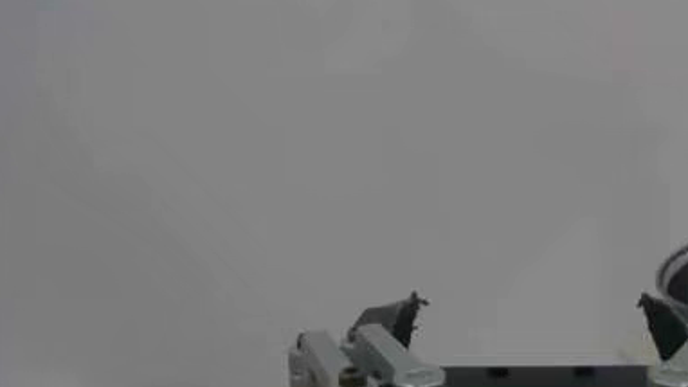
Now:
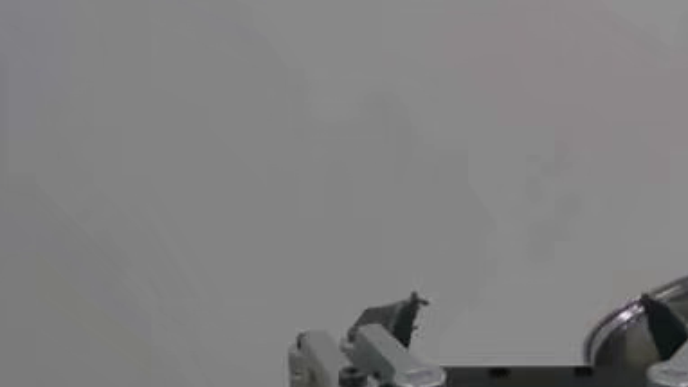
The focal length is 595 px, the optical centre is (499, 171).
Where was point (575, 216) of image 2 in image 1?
[640, 159]
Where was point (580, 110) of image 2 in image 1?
[650, 51]
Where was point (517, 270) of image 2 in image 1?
[581, 211]
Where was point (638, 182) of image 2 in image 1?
out of view
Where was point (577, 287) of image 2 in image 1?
[640, 229]
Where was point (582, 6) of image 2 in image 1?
out of view
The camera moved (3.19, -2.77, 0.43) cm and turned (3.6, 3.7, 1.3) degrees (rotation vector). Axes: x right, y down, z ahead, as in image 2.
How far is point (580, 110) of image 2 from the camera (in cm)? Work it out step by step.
Same point in image 1: (650, 51)
Lens distortion: small
With the camera's turn undone = (650, 51) rotated by (-3.6, -3.7, -1.3) degrees = (606, 88)
Shift in x = 606 - 580 = 26 px
Pixels from centre = 606 - 499 = 107 px
Depth = (focal length * move right - pixels from centre * move ahead) / shift = (595 * 3.19 - 107 * 0.43) / 26 = (1898.05 - 46.01) / 26 = 1852.04 / 26 = 71.2 cm
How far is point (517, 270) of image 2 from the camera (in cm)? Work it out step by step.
Same point in image 1: (581, 211)
Lens distortion: small
With the camera's turn undone = (581, 211) rotated by (-3.6, -3.7, -1.3) degrees = (544, 247)
Shift in x = 544 - 517 = 27 px
Pixels from centre = 544 - 499 = 45 px
Depth = (focal length * move right - pixels from centre * move ahead) / shift = (595 * 3.19 - 45 * 0.43) / 27 = (1898.05 - 19.35) / 27 = 1878.7 / 27 = 69.6 cm
